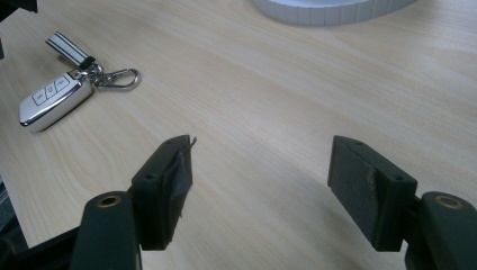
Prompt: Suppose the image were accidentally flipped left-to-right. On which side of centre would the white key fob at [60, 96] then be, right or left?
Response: right

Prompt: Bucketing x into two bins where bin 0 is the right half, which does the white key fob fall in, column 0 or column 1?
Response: column 1

